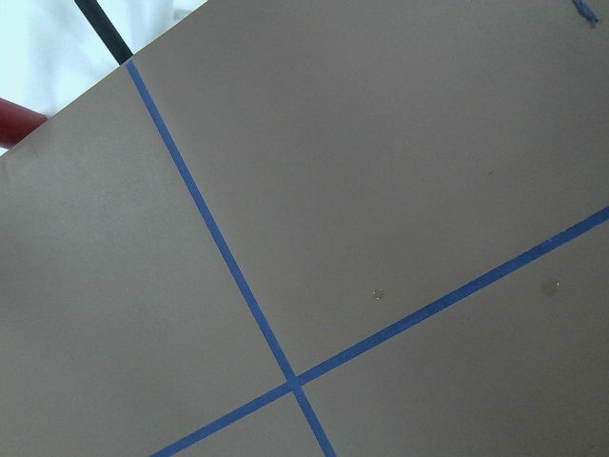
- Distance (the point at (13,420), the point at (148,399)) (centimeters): 17.9
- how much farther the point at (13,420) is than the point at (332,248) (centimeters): 7.4
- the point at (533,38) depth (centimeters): 40.1
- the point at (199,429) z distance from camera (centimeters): 45.1
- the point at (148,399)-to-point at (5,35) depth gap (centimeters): 21.7
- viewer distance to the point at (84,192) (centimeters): 50.5
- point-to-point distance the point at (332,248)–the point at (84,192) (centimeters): 29.5
